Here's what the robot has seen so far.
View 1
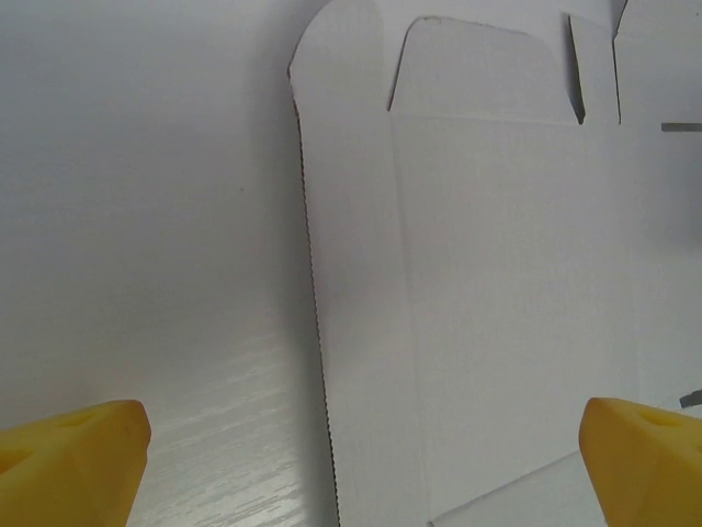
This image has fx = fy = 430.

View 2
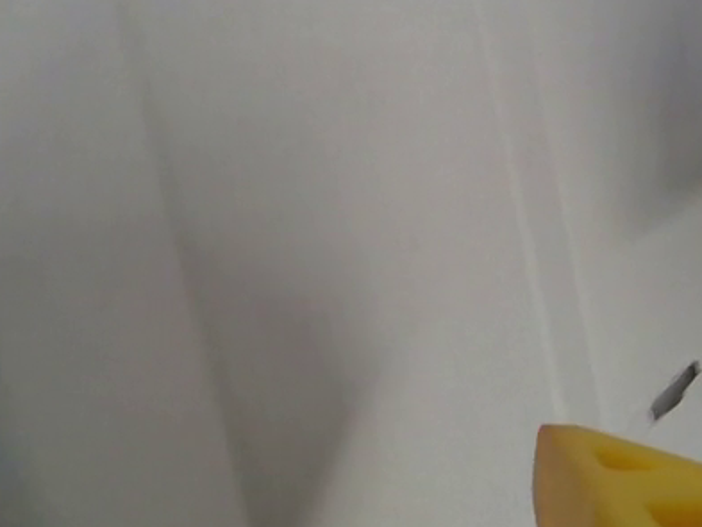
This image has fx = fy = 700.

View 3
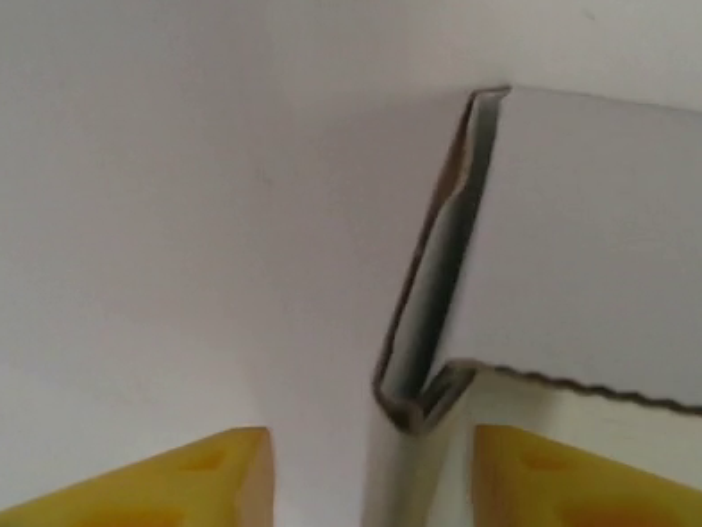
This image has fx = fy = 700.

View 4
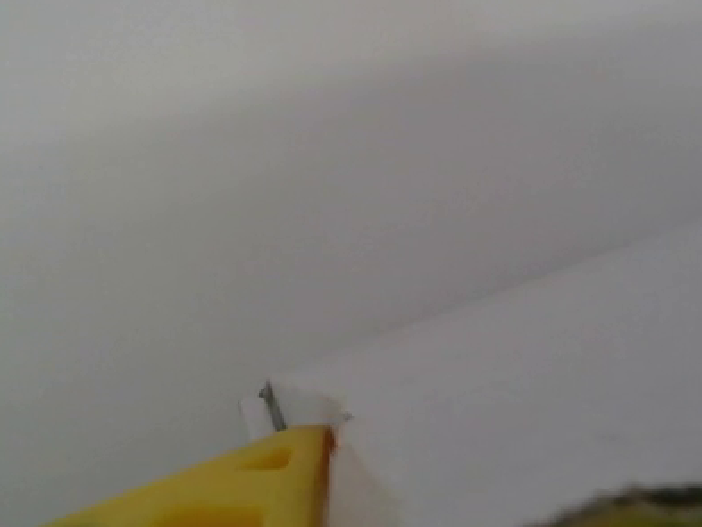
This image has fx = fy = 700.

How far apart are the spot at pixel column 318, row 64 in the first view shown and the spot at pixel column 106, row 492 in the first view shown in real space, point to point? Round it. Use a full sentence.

A straight line from the spot at pixel column 318, row 64 in the first view shown to the spot at pixel column 106, row 492 in the first view shown would be 0.12 meters long.

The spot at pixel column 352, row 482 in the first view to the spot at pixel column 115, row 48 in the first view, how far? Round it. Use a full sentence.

Taking depth into account, the spot at pixel column 352, row 482 in the first view and the spot at pixel column 115, row 48 in the first view are 0.14 meters apart.

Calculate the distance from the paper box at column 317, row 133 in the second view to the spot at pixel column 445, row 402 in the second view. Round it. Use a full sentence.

The direct distance between the paper box at column 317, row 133 in the second view and the spot at pixel column 445, row 402 in the second view works out to 0.07 meters.

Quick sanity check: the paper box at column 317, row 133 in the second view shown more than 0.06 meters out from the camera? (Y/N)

Y

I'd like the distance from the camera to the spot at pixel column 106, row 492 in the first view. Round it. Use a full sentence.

The spot at pixel column 106, row 492 in the first view is at a depth of 0.08 meters.

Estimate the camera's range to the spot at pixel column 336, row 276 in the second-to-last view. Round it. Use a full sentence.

Along the camera's viewing axis, the spot at pixel column 336, row 276 in the second-to-last view is 0.11 meters out.

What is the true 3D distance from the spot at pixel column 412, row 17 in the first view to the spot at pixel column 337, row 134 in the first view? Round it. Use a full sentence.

The distance separating the spot at pixel column 412, row 17 in the first view and the spot at pixel column 337, row 134 in the first view is roughly 0.06 meters.

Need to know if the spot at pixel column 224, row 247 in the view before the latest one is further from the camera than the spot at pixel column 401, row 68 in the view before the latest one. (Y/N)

Y

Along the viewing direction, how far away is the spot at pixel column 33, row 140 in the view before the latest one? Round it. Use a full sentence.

The camera is separated from the spot at pixel column 33, row 140 in the view before the latest one by 0.10 meters.

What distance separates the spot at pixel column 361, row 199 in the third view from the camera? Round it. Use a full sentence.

The distance between the lens and the spot at pixel column 361, row 199 in the third view is 0.10 meters.

